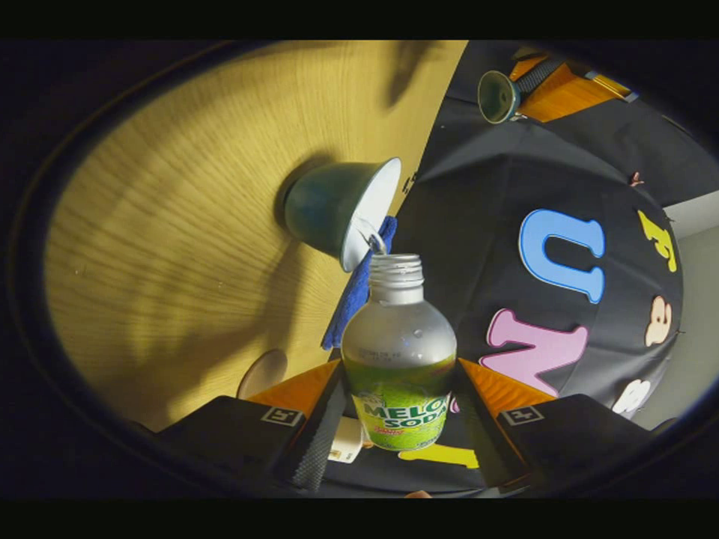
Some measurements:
**Question:** what is distance of the green label @ (401, 412) to the camera
(Unit: centimeters)
**Answer:** 9.9

**Question:** What's the range from the camera to the pale round coaster @ (261, 372) (centimeters)?
**Answer:** 16.0

**Question:** What's the spatial distance between the spot at pixel (554, 363) and the spot at pixel (208, 302) (centimeters)?
**Answer:** 66.5

**Question:** How far does the camera sit from the spot at pixel (365, 419) (centimeters)?
**Answer:** 11.3

**Question:** From where this photo was taken, how far away is the spot at pixel (427, 397) (centimeters)?
**Answer:** 9.8

**Question:** So which is further, the spot at pixel (208, 302) or the spot at pixel (554, 363)?
**Answer:** spot at pixel (554, 363)

**Question:** distance from camera to the spot at pixel (391, 378) (centimeters)?
**Answer:** 9.8

**Question:** the depth at the spot at pixel (292, 147) (centimeters)?
**Answer:** 10.3

